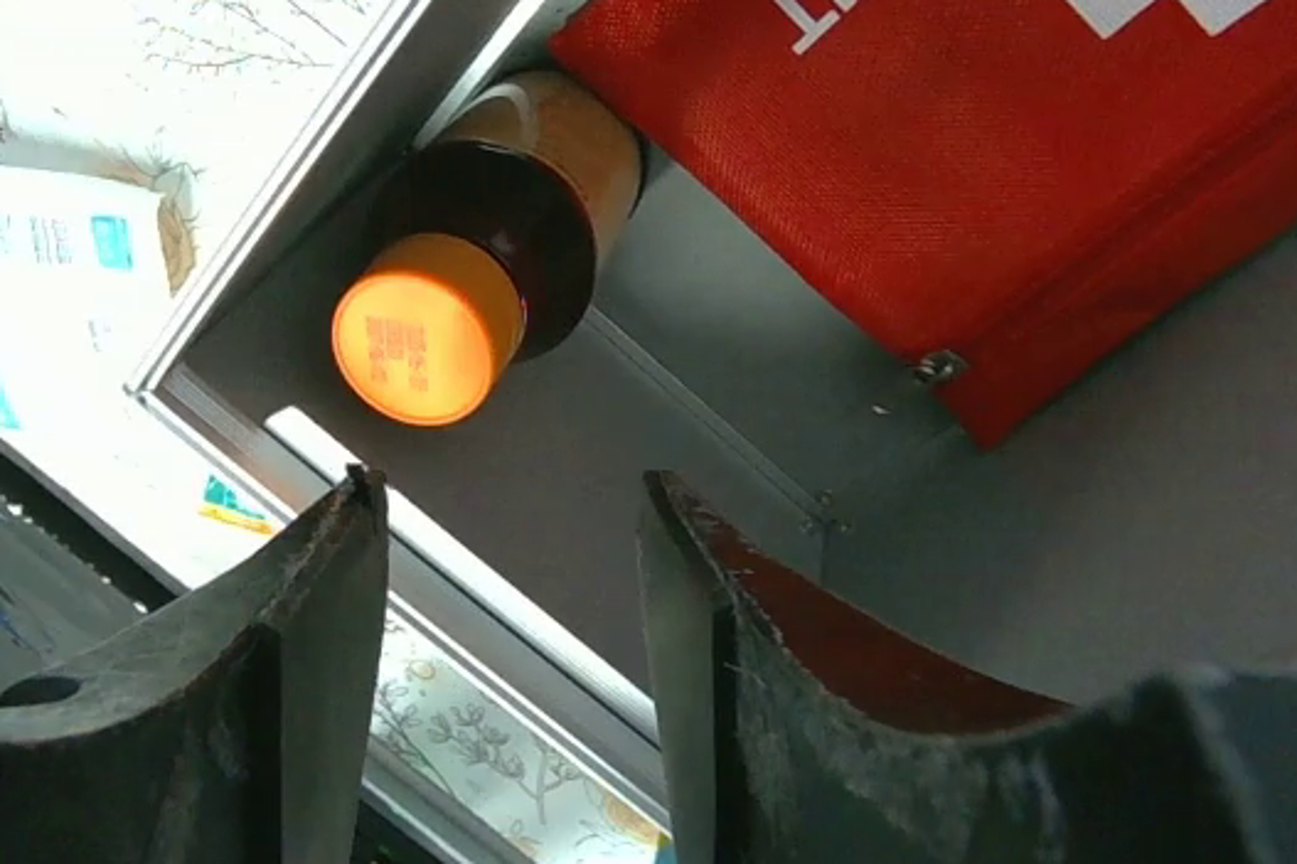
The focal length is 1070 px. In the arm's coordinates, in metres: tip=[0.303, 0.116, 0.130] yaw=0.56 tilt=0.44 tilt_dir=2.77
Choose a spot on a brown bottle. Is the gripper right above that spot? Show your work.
Brown bottle: at (508, 215)
Going straight down, the gripper lands at: (641, 225)
Gap right in the picture ≈ -0.016 m
Gap up in the picture ≈ 0.020 m
Picture right, in the arm's axes = (cos(yaw), sin(yaw)) = (cos(0.56), sin(0.56)) = (0.847, 0.531)
Picture up, in the arm's axes = (-sin(yaw), cos(yaw)) = (-0.531, 0.847)
Move = gap right × picture right + gap up × picture up = -0.016 × (0.847, 0.531) + 0.020 × (-0.531, 0.847) = (-0.024, 0.008) m
Target = tip + move = (0.303, 0.116) + (-0.024, 0.008) = (0.279, 0.124) m
Distance to move = √((-0.024)² + 0.008²) = 0.025 m
Lined up (within 0.02 m)? 0.025 ≥ 0.02, so no
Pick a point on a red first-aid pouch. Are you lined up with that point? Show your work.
Red first-aid pouch: at (1138, 35)
Going straight down, the gripper lands at: (641, 225)
Gap right in the picture ≈ 0.087 m
Gap up in the picture ≈ 0.047 m
Picture right, in the arm's axes = (cos(yaw), sin(yaw)) = (cos(0.56), sin(0.56)) = (0.847, 0.531)
Picture up, in the arm's axes = (-sin(yaw), cos(yaw)) = (-0.531, 0.847)
Move = gap right × picture right + gap up × picture up = 0.087 × (0.847, 0.531) + 0.047 × (-0.531, 0.847) = (0.049, 0.086) m
Target = tip + move = (0.303, 0.116) + (0.049, 0.086) = (0.352, 0.202) m
Distance to move = √(0.049² + 0.086²) = 0.099 m
Lined up (within 0.02 m)? 0.099 ≥ 0.02, so no
